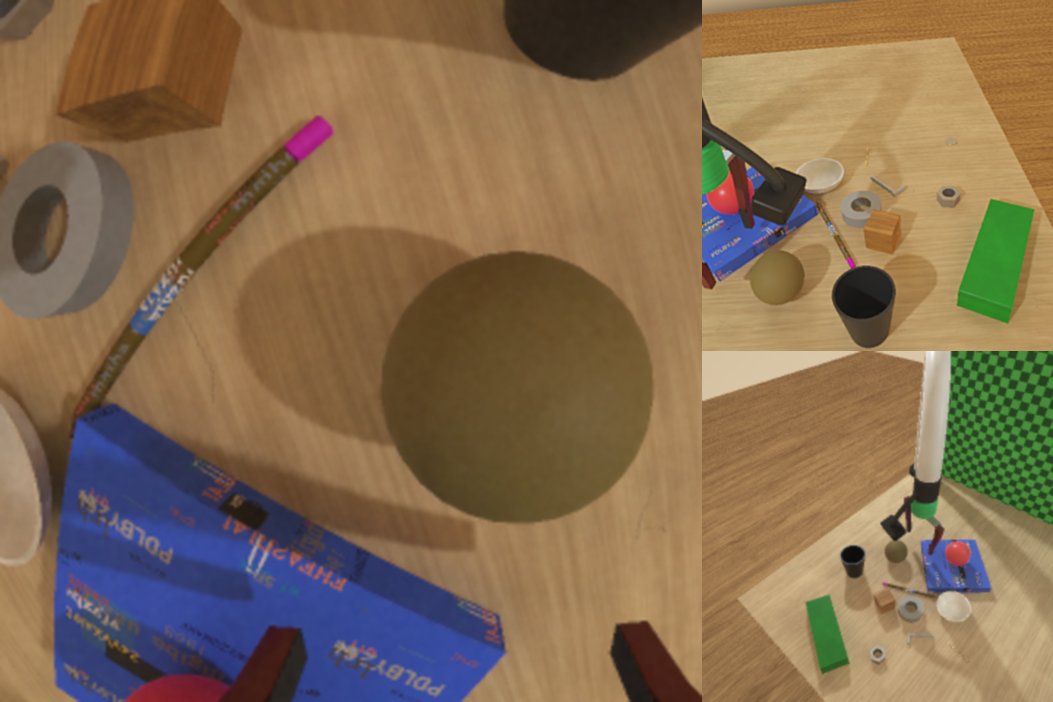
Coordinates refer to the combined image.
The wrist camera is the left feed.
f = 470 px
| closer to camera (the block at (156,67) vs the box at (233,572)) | the block |
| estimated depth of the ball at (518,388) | 7.9 centimeters |
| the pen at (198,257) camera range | 15.0 centimeters |
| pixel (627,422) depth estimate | 8.0 centimeters |
